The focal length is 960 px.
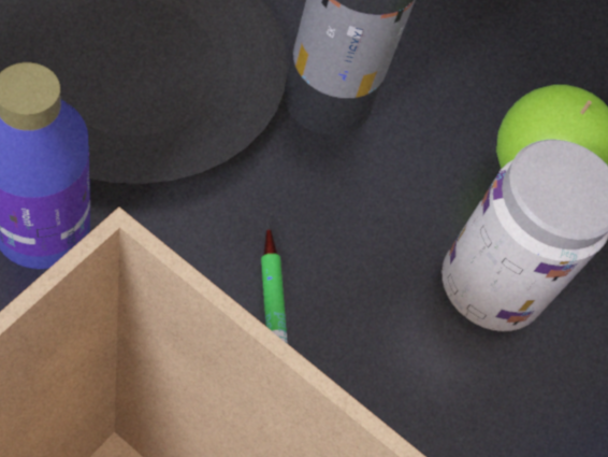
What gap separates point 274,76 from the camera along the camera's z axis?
0.62 metres

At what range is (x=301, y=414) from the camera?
32.4 centimetres

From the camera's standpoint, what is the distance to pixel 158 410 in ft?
1.40

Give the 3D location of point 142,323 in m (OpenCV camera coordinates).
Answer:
(-0.061, 0.036, 0.365)

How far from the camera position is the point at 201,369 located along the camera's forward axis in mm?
357

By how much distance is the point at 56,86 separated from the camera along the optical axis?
44.9 cm

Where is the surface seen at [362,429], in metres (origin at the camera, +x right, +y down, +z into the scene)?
(0.018, 0.063, 0.300)

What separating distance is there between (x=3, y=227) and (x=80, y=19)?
18.3 cm

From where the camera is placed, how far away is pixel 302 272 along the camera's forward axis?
573 mm

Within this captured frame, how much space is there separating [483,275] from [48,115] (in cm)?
24.8

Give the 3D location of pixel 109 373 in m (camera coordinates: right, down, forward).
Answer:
(-0.086, 0.064, 0.422)

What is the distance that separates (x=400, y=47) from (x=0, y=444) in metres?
0.42

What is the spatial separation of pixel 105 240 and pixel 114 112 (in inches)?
11.85

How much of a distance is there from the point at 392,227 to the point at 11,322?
339 millimetres

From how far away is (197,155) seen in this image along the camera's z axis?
58.4 cm

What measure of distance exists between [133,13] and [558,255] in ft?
1.07

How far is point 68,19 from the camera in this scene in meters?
0.63

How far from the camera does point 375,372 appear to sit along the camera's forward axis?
0.55m
